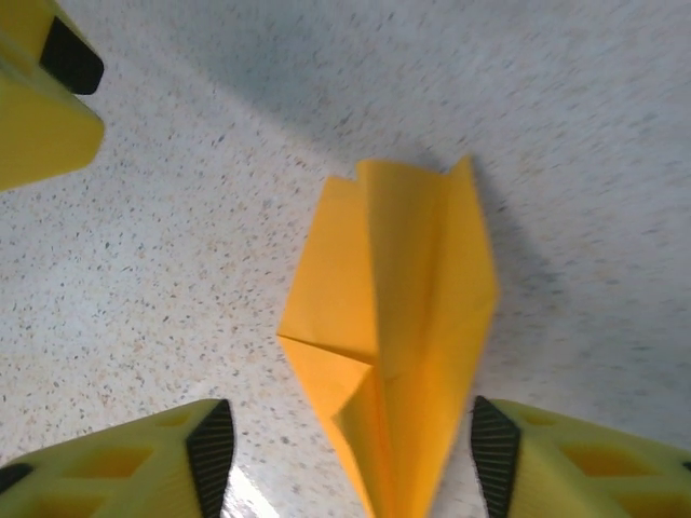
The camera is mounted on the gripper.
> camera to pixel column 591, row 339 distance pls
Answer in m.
0.204 m.
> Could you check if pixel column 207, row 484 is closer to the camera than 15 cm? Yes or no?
Yes.
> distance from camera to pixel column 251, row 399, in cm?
23.3 cm.
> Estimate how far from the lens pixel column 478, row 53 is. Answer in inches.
10.3 in.
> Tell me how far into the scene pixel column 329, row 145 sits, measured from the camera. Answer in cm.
26.7 cm.
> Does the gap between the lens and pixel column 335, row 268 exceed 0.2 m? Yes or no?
Yes.
